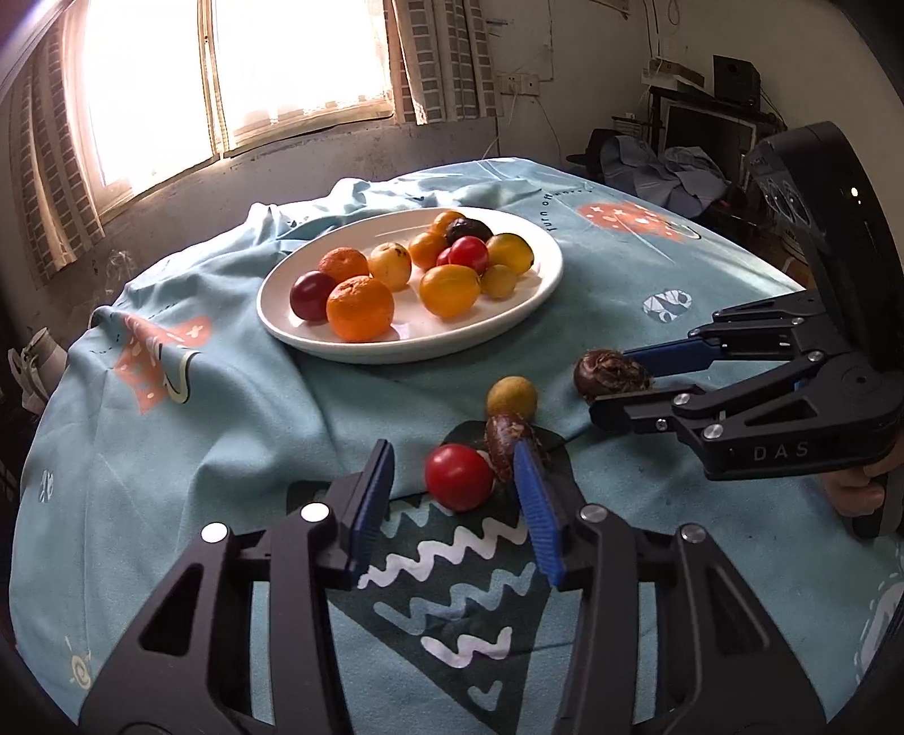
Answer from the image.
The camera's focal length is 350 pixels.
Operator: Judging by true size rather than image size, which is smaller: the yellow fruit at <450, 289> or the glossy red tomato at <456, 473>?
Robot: The glossy red tomato.
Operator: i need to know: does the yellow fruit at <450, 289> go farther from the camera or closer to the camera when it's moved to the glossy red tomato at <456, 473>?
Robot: Closer.
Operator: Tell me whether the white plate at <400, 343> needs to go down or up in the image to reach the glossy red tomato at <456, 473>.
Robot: Down.
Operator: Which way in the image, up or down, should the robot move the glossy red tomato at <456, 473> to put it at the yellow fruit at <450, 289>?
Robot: Up.
